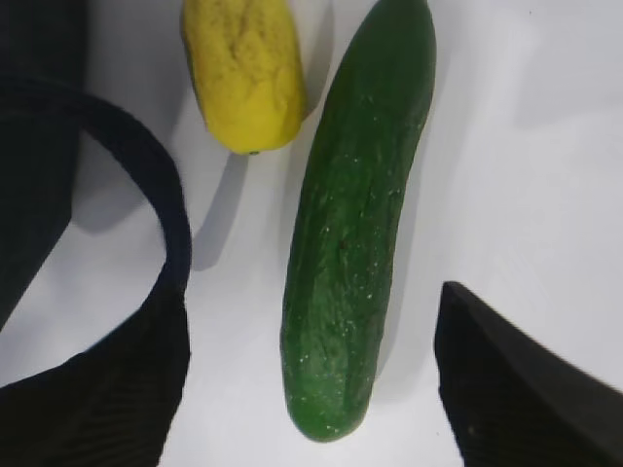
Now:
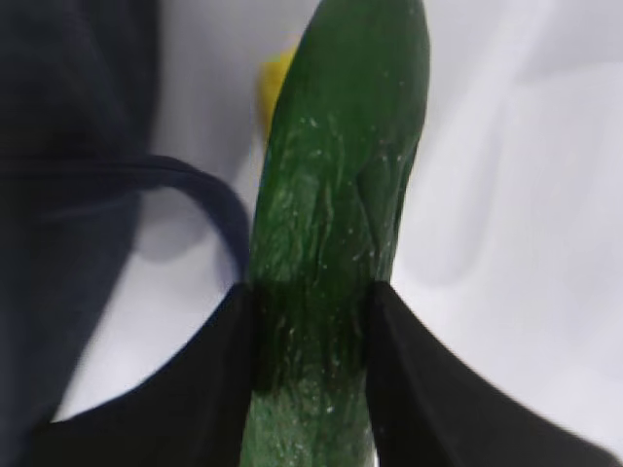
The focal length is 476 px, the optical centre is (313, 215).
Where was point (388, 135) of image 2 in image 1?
moved
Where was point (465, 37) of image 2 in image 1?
out of view
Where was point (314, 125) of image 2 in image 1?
moved
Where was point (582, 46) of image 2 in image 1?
out of view
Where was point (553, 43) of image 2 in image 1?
out of view
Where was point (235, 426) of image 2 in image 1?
on the gripper
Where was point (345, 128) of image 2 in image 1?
moved
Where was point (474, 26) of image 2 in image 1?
out of view
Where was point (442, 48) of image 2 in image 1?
out of view
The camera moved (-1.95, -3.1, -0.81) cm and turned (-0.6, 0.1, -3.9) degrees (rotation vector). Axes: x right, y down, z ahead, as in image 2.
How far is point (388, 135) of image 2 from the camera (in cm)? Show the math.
In image 1: it moved, so can't triangulate
Depth ≈ 10.7 cm
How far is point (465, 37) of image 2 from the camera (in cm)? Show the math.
In image 1: out of view, so can't triangulate
Depth ≈ 20.2 cm
